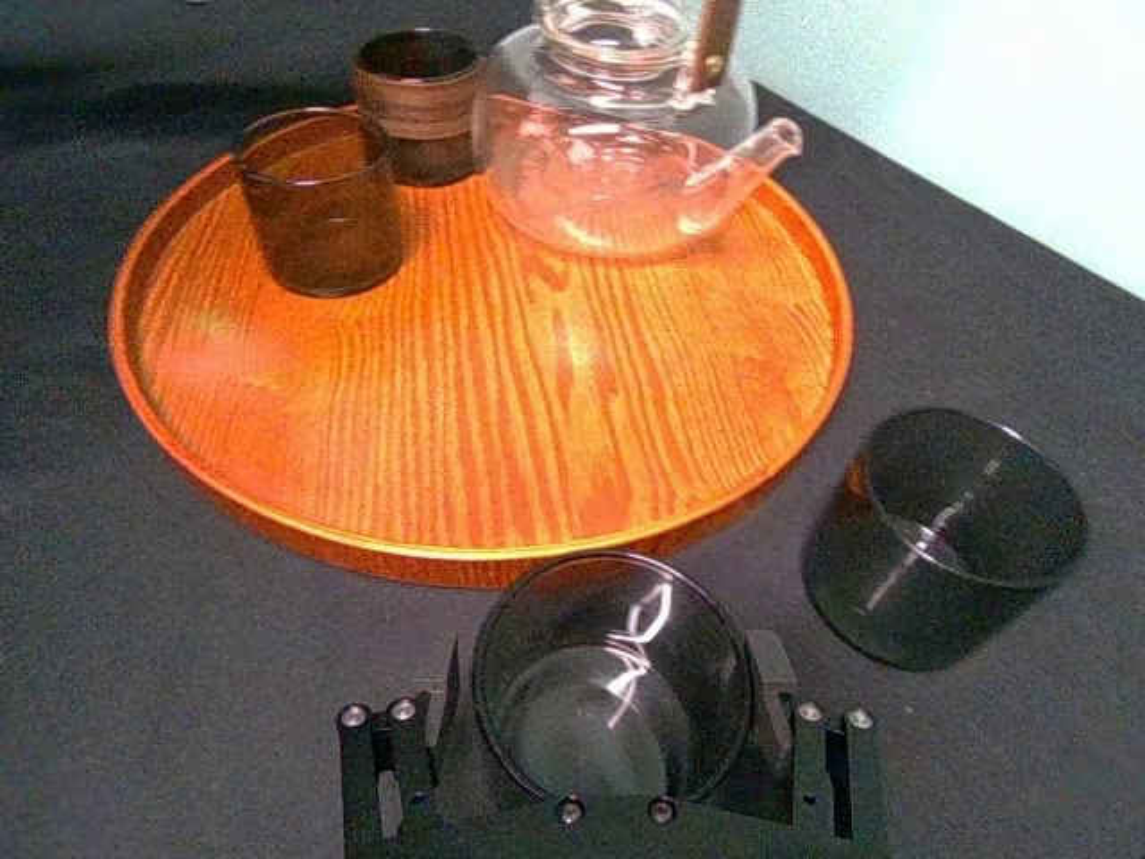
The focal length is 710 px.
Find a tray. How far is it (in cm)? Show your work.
Location: (491, 412)
Opposite edges: (115, 361), (838, 394)
Size in pixels = sqrt((838 - 115)^2 + (394 - 361)^2) = 724 px
Real size ≈ 28.2 cm
Depth = focal length * real size / size in pixels = 710 * 28.2 / 724 = 27.7 cm
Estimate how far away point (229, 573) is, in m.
0.235
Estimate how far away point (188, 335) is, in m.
0.301
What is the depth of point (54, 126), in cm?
41.7
